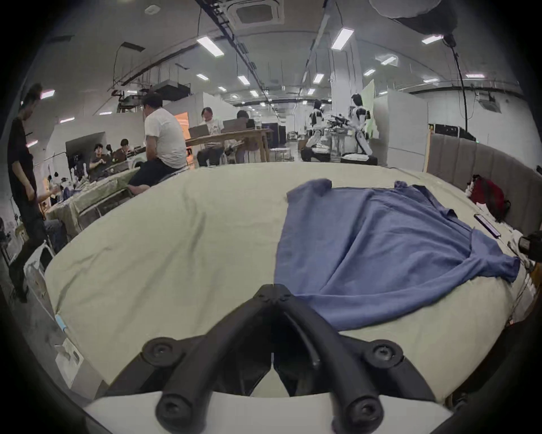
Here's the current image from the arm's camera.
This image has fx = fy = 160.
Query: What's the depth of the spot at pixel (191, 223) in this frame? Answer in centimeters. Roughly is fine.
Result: Its depth is about 36 cm.
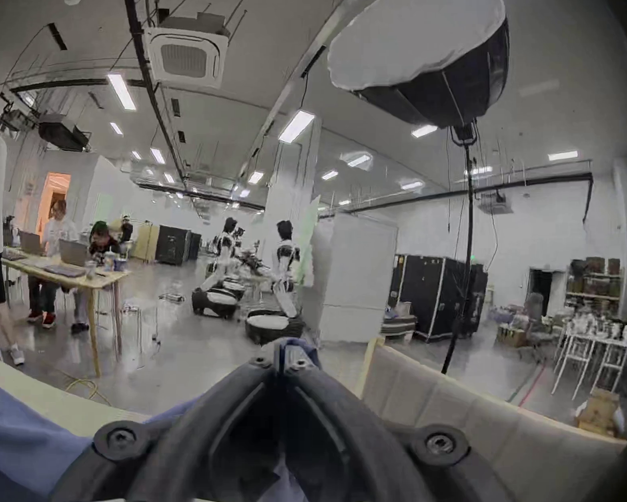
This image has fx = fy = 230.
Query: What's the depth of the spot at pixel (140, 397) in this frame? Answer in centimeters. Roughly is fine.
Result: Its depth is about 100 cm.
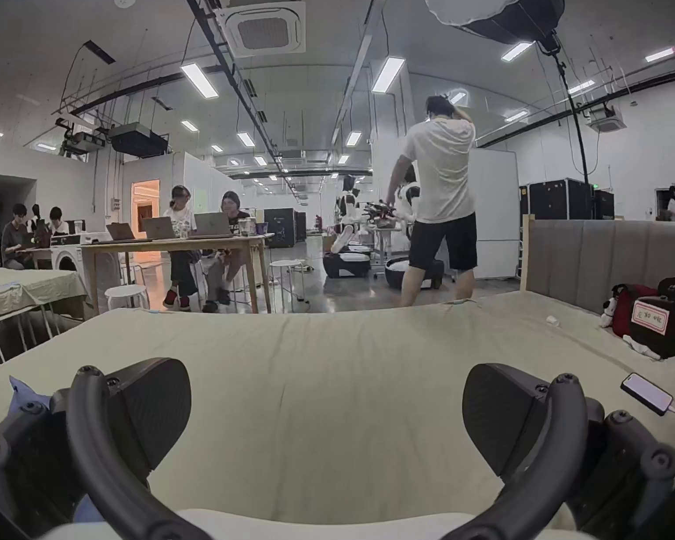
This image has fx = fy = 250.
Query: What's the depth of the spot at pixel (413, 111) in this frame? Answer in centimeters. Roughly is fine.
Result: Its depth is about 522 cm.
